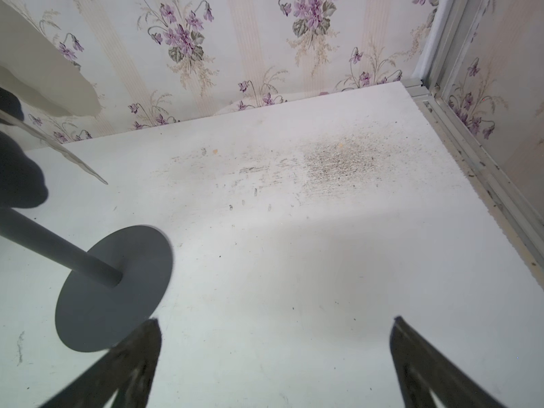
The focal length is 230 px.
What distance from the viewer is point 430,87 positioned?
0.432 m

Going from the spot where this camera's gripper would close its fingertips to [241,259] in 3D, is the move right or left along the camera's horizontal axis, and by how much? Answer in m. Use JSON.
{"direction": "left", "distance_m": 0.035}

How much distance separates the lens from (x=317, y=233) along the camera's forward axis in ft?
0.877

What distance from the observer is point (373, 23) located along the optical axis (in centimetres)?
39.6

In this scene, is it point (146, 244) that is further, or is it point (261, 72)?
point (261, 72)

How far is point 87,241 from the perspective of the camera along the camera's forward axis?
1.048ft

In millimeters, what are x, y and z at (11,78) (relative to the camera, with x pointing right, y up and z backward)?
(-172, 77, -150)

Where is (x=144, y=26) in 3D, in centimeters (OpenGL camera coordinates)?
(-21.9, 28.4, -38.9)

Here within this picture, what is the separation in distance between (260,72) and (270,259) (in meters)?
0.351

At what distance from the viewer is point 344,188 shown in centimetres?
29.8

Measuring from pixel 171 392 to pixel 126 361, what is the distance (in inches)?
6.80

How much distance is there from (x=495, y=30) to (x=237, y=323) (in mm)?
490

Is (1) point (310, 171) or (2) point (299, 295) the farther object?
(1) point (310, 171)

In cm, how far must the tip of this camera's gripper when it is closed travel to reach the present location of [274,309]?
14.1

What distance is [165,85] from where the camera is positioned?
17.93 inches

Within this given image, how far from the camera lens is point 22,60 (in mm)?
148

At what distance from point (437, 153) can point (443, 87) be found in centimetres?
20.3

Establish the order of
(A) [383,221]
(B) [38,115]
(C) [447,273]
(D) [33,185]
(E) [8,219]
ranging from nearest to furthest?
1. (D) [33,185]
2. (E) [8,219]
3. (C) [447,273]
4. (A) [383,221]
5. (B) [38,115]

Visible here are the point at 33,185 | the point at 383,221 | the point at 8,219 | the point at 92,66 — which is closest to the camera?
the point at 33,185

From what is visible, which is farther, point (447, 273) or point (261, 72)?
point (261, 72)

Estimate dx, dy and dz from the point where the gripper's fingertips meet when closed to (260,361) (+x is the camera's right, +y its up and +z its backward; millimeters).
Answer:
(-10, -82, -111)

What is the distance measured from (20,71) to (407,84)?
0.522 metres

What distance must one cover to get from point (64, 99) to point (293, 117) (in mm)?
310

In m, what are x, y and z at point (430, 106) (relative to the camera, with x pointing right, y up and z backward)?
(0.271, 0.154, -0.390)

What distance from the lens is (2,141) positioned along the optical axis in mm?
115

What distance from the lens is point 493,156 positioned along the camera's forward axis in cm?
34.4

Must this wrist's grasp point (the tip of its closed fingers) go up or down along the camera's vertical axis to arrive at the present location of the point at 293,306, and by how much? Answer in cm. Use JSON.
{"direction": "down", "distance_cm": 4.4}
